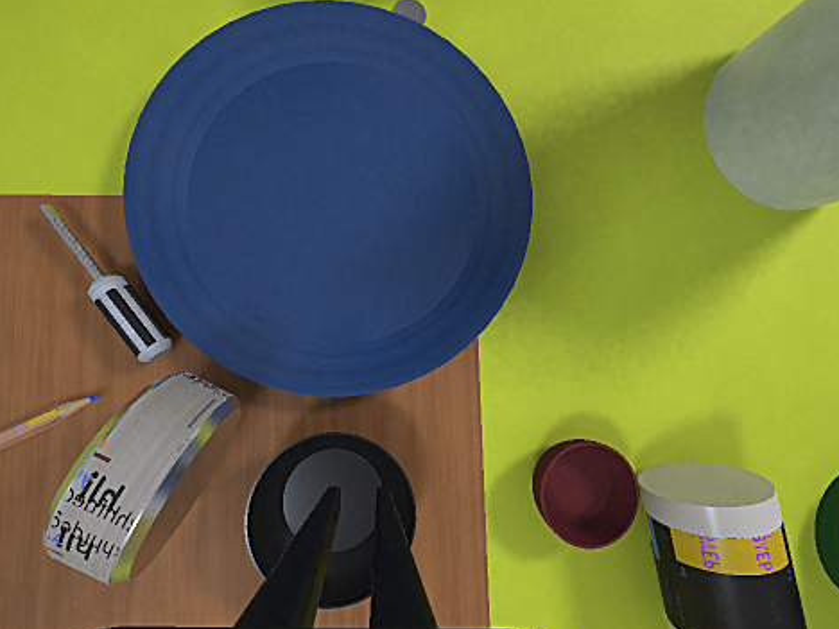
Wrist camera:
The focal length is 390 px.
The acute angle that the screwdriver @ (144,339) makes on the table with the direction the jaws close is 52 degrees.
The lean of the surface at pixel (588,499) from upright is 90 degrees.
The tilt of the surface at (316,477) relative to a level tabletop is 0 degrees.
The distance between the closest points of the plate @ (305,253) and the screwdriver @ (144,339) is 0.009 meters.
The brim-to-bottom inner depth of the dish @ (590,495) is 0.017 meters.
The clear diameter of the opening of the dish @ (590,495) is 0.054 meters.
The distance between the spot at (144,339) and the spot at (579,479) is 0.260 meters.
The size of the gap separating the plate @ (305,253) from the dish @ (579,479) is 0.077 meters.
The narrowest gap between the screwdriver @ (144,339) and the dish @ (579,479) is 0.218 meters.
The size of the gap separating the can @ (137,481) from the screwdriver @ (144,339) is 0.021 meters.
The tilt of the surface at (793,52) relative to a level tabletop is 87 degrees.
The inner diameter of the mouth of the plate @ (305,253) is 0.229 meters.
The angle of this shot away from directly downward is 11 degrees.
